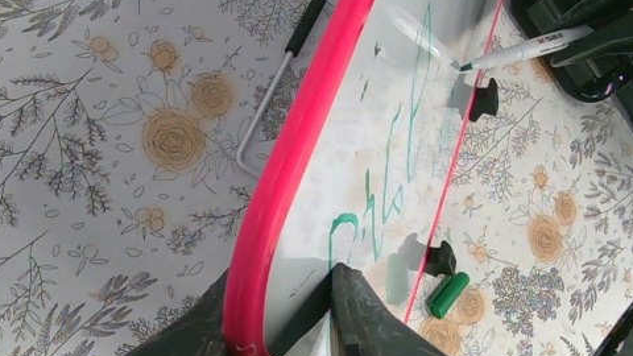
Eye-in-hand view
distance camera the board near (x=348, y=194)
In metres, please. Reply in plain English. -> In camera coordinates, the board has a depth of 0.139 m.
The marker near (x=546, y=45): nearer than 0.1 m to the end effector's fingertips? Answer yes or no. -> No.
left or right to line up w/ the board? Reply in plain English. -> For alignment with the board, the direction of travel is right.
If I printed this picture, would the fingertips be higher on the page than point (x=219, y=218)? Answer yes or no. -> No.
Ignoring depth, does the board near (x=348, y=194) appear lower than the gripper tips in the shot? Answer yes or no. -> No.
